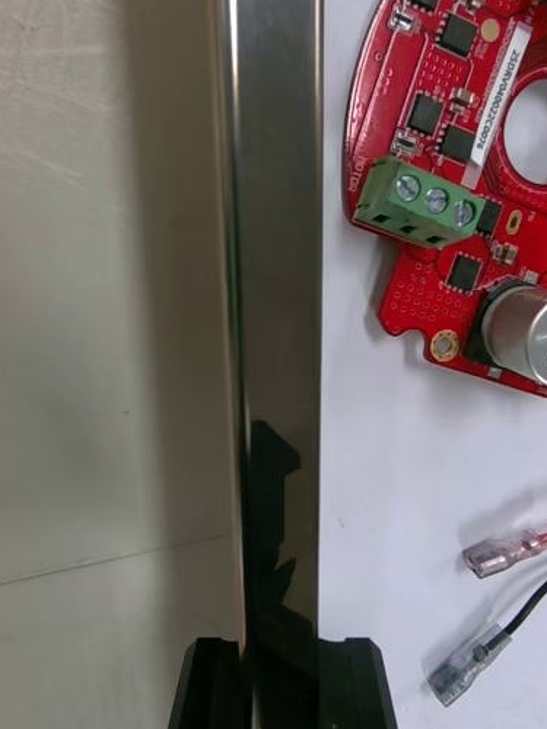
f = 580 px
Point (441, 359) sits 125 millimeters from the camera.
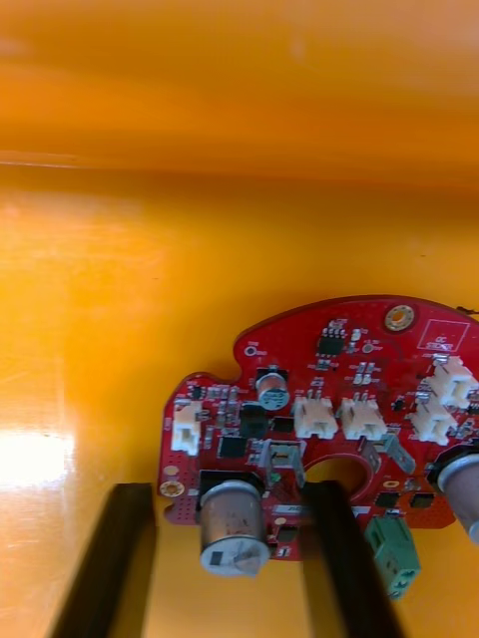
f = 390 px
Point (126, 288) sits 87 millimeters from the camera.
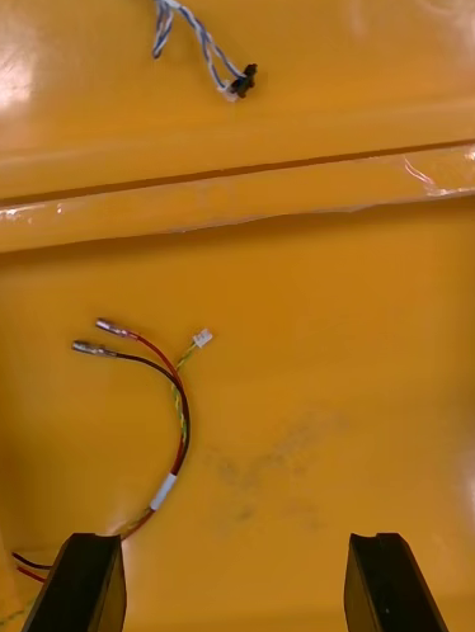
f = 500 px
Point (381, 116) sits 159 millimeters from the camera.
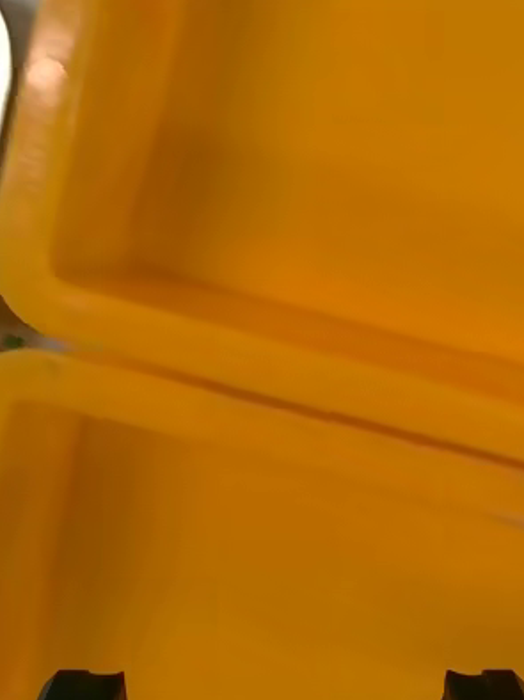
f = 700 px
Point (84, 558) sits 266 millimeters from the camera.
